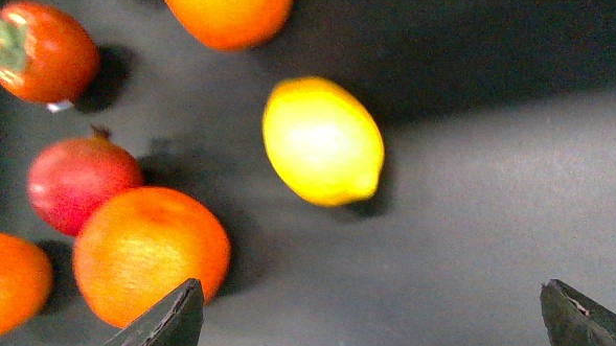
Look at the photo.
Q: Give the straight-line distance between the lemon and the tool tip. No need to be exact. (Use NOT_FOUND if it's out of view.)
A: 14 centimetres
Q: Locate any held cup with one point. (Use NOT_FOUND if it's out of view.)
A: NOT_FOUND
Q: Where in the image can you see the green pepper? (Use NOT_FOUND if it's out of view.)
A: NOT_FOUND
